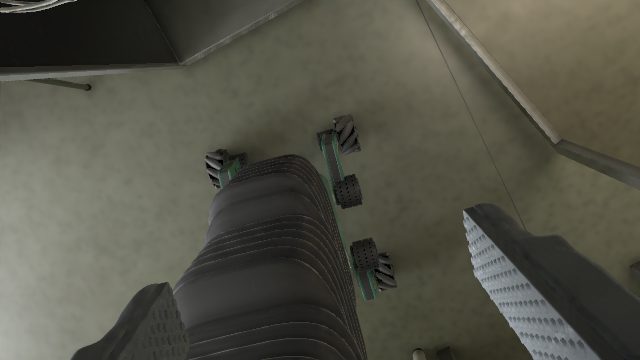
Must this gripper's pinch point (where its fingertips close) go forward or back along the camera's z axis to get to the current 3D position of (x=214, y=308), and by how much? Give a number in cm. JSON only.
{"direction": "forward", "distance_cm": 71.6}

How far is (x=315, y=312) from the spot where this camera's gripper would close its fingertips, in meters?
0.693

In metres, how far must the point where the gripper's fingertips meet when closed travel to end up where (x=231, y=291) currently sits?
0.746

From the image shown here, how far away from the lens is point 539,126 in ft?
5.407

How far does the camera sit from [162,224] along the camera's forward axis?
188.6 cm

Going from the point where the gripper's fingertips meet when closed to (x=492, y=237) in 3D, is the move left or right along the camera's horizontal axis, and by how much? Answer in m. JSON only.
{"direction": "right", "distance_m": 0.045}

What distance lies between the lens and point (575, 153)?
1515 mm

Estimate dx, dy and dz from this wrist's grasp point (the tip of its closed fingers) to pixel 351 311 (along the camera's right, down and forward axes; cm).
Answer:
(6.1, 22.4, 92.1)

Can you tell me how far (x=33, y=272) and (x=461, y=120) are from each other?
1521mm

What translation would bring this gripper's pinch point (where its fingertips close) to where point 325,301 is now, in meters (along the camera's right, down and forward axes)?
(0.008, 0.159, 0.705)

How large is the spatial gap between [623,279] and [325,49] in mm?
1222

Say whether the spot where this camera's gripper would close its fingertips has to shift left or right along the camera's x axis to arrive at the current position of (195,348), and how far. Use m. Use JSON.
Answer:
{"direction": "left", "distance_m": 0.181}

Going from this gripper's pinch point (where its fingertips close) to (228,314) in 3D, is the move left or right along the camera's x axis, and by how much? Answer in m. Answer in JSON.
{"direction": "left", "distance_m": 0.145}

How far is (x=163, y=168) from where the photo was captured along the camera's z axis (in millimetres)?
1845

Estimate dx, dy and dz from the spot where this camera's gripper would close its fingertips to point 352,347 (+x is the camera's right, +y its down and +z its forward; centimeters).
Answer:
(4.8, 22.0, 67.0)

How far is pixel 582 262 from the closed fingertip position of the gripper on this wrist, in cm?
8.4

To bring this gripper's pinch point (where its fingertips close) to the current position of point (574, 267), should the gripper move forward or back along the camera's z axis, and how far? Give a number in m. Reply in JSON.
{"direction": "back", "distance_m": 0.062}

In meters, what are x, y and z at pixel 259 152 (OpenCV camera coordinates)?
(-0.194, -0.088, 1.819)

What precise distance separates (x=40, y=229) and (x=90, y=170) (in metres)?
0.279

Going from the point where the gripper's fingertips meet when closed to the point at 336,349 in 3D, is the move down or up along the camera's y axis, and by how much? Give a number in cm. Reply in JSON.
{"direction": "down", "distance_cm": 20.7}
